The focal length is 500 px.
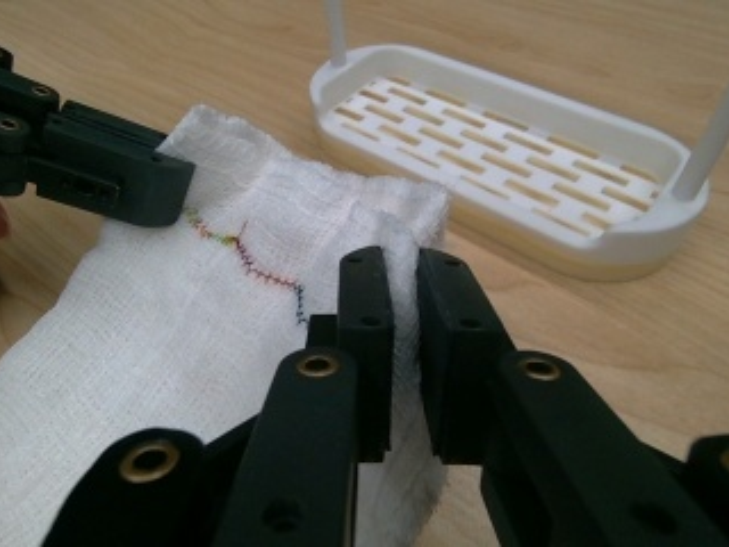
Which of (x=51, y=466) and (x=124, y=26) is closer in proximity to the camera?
(x=51, y=466)

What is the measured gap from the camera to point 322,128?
0.725 feet

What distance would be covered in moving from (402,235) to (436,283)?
0.079 ft

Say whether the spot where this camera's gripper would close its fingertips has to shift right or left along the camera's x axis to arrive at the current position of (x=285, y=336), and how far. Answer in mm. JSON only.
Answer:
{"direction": "left", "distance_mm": 26}

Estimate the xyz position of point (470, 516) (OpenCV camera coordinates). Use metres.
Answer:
(0.027, 0.063, 0.128)

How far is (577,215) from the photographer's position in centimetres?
18.1

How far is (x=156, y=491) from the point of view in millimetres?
50

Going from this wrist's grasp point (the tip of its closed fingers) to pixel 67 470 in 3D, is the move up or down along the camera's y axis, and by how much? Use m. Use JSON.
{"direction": "down", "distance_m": 0.040}

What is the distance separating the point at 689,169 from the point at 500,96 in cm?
8.9

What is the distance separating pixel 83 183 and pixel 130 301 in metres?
0.038

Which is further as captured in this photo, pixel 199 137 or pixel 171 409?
pixel 199 137

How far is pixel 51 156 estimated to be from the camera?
139mm

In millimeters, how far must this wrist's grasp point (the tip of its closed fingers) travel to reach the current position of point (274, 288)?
32

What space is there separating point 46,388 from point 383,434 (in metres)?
0.109

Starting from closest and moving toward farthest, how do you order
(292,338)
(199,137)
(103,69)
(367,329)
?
(367,329)
(292,338)
(199,137)
(103,69)

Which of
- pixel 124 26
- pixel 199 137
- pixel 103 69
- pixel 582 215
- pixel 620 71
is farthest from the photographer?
pixel 124 26

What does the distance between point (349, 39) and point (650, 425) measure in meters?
0.267

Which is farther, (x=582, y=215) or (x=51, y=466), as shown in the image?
(x=582, y=215)

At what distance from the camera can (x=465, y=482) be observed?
0.134 metres

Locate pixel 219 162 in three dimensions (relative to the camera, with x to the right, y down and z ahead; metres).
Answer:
(-0.044, -0.033, 0.149)

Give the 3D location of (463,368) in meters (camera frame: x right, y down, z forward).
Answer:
(0.015, 0.014, 0.075)

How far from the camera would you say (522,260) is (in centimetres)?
18.3

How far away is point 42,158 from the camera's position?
137mm

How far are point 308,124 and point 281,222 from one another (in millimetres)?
130

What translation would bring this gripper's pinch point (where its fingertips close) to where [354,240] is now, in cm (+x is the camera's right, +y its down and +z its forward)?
(-1.0, -1.4, 0.6)

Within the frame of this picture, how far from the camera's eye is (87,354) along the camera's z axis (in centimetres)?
14.1

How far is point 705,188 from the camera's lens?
167mm
